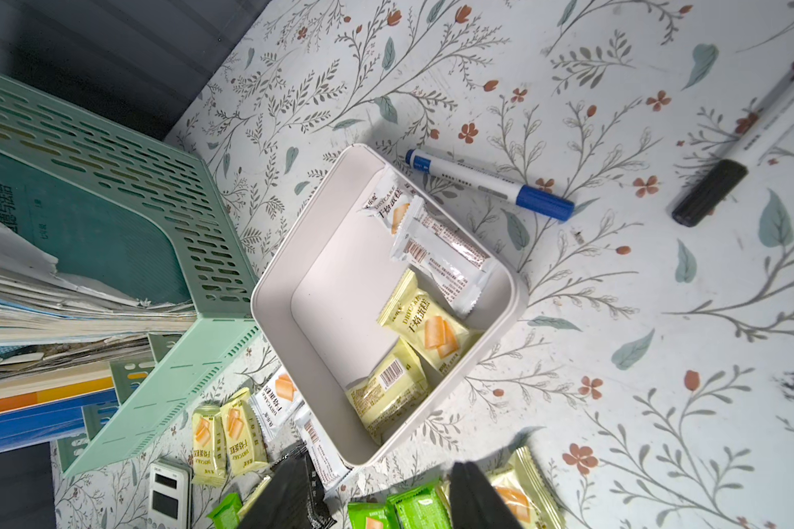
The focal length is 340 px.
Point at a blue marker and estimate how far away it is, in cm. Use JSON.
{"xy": [484, 183], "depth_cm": 27.2}
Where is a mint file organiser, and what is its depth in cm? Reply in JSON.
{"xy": [161, 207], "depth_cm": 37.3}
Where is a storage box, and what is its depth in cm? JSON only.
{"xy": [277, 307], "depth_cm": 36.0}
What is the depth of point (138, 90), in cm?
50.5
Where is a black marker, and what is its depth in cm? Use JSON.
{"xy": [705, 191], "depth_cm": 20.7}
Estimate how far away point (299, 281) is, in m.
0.369
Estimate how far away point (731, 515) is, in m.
0.199
